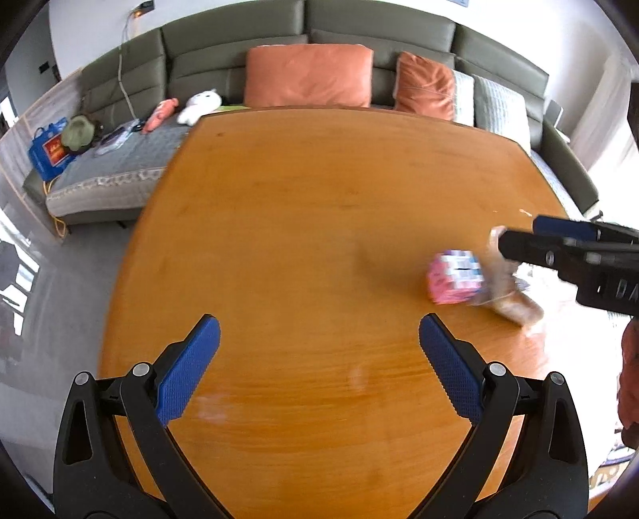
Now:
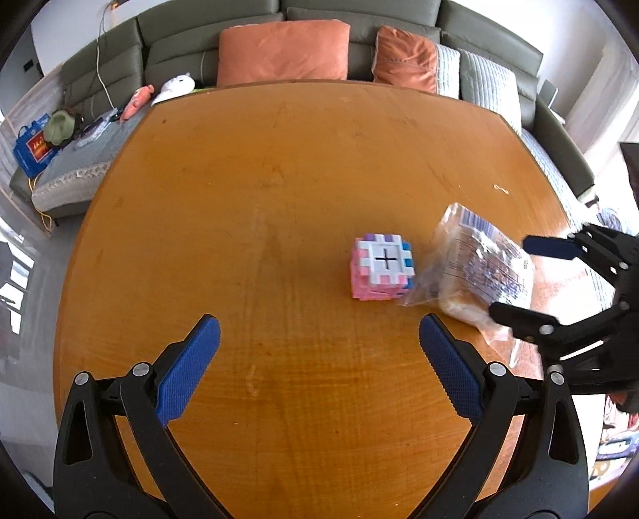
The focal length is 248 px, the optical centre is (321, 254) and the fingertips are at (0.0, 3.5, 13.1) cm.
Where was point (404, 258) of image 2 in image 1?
[473, 268]
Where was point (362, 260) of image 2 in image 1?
[446, 270]
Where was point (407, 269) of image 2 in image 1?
[476, 276]
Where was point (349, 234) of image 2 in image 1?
[420, 249]
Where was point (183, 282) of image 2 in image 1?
[275, 292]
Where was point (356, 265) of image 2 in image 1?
[438, 275]
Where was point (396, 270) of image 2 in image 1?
[470, 277]
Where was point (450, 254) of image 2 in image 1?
[503, 265]
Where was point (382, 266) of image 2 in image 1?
[460, 275]
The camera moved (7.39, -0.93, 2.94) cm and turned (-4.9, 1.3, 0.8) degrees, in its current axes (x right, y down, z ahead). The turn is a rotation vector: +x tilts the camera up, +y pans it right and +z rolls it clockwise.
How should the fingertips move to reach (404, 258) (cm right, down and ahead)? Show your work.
Match in image 1: (473, 268)
Lens distortion: too large to triangulate
Estimated depth ~ 16.4 cm
Right of the camera ~ 5.7 cm
Down from the camera ~ 0.2 cm
Offset = (right, down, depth) - fingertips = (5.7, 0.2, 16.4) - (0.0, 3.5, 13.1) = (5.7, -3.3, 3.3) cm
Between the fingers? no
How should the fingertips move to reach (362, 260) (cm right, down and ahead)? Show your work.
Match in image 1: (446, 270)
Lens distortion: too large to triangulate
Estimated depth ~ 16.2 cm
Right of the camera = (x - centre x) * depth / focal length = (362 - 321) * 16.2 / 248 = 2.7 cm
Down from the camera = (y - centre y) * depth / focal length = (260 - 254) * 16.2 / 248 = 0.4 cm
Offset = (right, down, depth) - fingertips = (2.7, 0.4, 16.2) - (0.0, 3.5, 13.1) = (2.7, -3.1, 3.1) cm
Between the fingers? no
